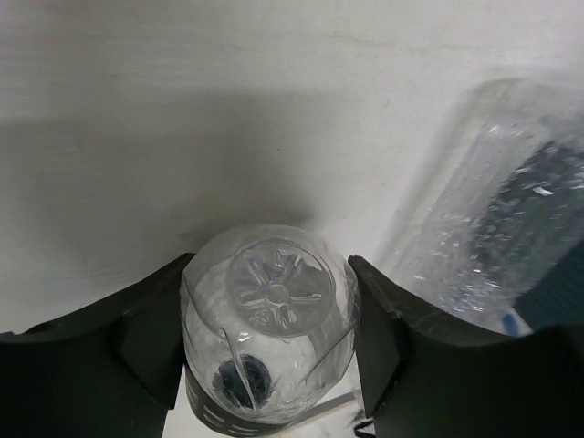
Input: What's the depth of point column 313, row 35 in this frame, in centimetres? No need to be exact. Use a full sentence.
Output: As far as I can tell, point column 313, row 35 is 11 centimetres from the camera.
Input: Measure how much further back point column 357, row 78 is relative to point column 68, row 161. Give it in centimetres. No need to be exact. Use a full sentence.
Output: Compared with point column 68, row 161, point column 357, row 78 is farther from the lens by 2 centimetres.
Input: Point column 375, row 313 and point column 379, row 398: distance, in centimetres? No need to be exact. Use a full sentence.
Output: A straight line from point column 375, row 313 to point column 379, row 398 would be 2 centimetres long.
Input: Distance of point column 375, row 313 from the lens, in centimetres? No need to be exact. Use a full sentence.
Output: The camera sees point column 375, row 313 at a depth of 10 centimetres.
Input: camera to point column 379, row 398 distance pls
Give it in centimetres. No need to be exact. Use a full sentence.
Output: From the viewpoint of this photo, point column 379, row 398 is 9 centimetres away.
